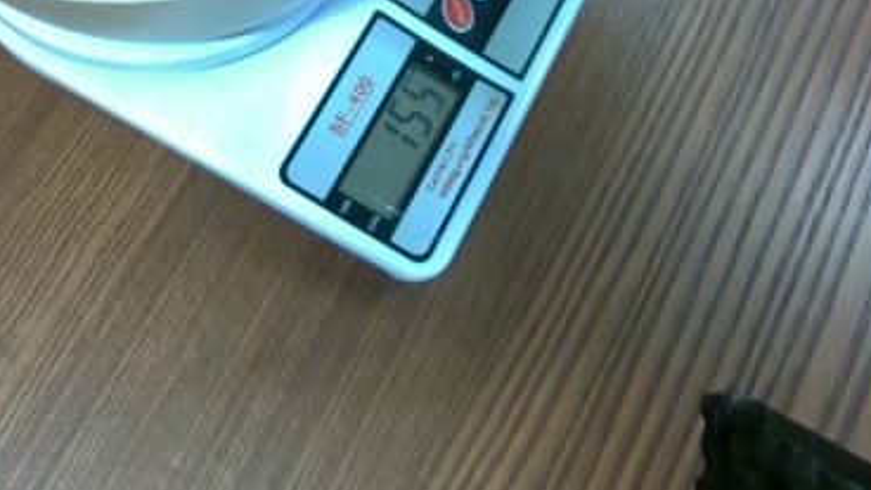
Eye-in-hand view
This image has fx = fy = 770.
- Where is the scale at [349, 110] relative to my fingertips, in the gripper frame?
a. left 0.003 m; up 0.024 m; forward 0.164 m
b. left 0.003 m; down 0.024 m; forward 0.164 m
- b
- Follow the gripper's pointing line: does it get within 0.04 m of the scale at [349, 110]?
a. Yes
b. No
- a
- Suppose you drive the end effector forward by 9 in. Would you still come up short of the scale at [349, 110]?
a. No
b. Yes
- a
